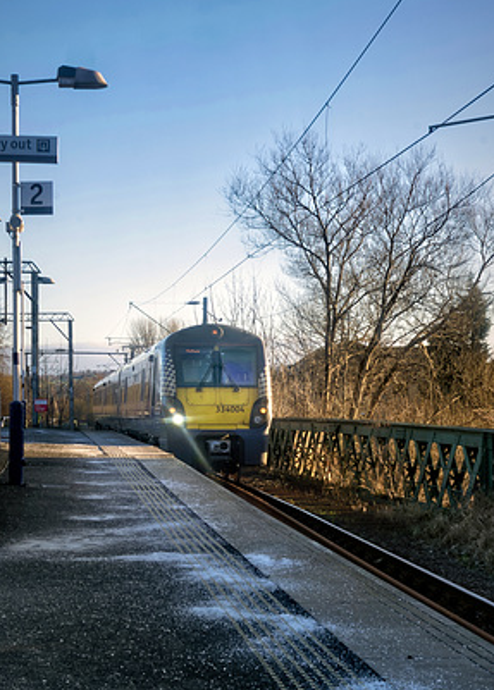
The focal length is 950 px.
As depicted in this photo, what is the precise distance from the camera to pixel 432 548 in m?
11.6

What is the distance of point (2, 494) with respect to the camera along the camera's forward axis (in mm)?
12438

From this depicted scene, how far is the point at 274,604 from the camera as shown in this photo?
639cm

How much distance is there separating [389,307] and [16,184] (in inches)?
526

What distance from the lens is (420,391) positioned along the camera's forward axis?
94.0 ft

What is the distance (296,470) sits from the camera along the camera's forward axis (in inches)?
877

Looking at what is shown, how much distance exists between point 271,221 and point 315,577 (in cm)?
2199

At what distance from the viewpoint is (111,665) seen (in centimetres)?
506

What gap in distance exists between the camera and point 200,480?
14677 millimetres

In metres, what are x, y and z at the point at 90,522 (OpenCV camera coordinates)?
(-1.71, 1.93, 10.37)

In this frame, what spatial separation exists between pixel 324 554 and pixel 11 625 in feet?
10.3

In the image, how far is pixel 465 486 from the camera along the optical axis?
13.6 m

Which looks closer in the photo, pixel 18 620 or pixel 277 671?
pixel 277 671

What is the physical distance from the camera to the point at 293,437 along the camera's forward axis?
74.4ft

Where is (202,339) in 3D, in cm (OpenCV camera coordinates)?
(-95, -11, 2021)

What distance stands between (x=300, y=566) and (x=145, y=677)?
3.00 m

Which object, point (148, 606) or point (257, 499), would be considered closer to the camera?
point (148, 606)

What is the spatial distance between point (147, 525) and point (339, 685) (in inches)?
224

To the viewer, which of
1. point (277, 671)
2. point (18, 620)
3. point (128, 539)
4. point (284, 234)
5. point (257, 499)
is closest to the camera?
point (277, 671)

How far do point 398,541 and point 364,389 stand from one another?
17774 millimetres

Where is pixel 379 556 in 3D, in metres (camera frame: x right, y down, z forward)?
(1.43, 2.28, 10.17)

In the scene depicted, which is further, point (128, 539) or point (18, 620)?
point (128, 539)

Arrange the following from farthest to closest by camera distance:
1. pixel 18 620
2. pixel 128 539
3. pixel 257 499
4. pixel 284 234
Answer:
pixel 284 234 > pixel 257 499 > pixel 128 539 > pixel 18 620
